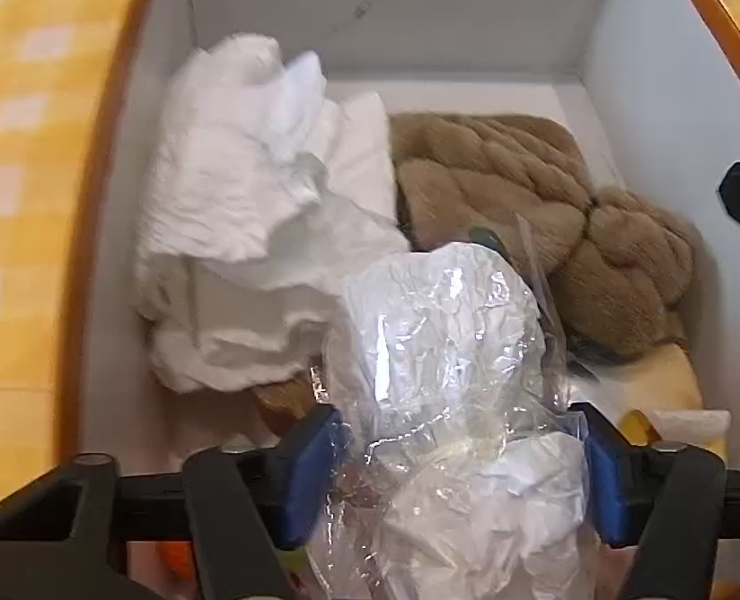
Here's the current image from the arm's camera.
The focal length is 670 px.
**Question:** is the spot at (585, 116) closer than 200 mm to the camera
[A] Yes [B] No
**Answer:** [B] No

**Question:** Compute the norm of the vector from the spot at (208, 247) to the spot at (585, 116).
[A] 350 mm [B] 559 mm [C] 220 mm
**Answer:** [C] 220 mm

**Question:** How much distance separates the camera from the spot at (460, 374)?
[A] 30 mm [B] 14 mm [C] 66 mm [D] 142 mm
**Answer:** [D] 142 mm

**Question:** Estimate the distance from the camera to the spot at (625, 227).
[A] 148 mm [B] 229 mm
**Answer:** [B] 229 mm

